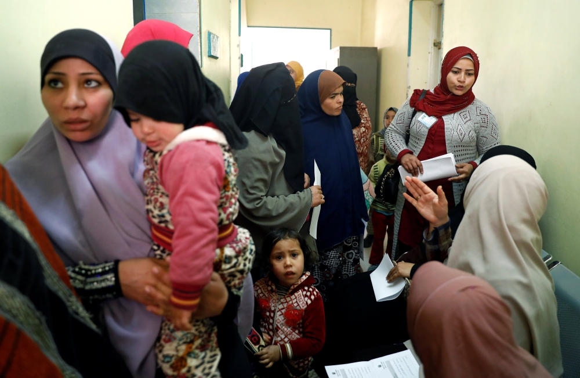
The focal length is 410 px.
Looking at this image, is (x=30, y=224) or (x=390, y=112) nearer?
(x=30, y=224)

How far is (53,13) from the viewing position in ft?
4.18

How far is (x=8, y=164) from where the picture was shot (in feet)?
3.19

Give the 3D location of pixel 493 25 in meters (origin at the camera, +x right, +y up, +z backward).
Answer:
(1.46, 1.17, -2.96)

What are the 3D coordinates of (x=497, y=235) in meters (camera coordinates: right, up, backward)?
(0.66, -0.15, -1.30)

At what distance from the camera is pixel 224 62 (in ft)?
16.4

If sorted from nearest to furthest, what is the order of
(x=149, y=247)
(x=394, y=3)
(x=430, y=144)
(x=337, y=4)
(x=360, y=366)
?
(x=149, y=247) → (x=360, y=366) → (x=430, y=144) → (x=394, y=3) → (x=337, y=4)

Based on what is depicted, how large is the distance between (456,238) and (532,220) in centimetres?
25

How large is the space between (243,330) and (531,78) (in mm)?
2206

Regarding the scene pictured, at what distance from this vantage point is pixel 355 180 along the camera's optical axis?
2496 millimetres

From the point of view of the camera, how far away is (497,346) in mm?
920

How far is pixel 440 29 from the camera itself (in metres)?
5.51

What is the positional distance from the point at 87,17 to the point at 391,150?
1.90 meters

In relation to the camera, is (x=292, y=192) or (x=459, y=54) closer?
(x=292, y=192)

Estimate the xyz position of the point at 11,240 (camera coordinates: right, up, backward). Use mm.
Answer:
(-487, -89, -719)

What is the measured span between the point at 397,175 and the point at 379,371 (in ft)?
5.23

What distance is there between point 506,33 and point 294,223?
2.02 metres

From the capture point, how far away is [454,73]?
2.54 metres

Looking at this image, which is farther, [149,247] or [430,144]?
[430,144]

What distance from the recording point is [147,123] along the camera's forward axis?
88cm

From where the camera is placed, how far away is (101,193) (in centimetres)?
100

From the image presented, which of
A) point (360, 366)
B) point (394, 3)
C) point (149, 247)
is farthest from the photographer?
point (394, 3)

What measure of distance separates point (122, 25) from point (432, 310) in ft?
5.64
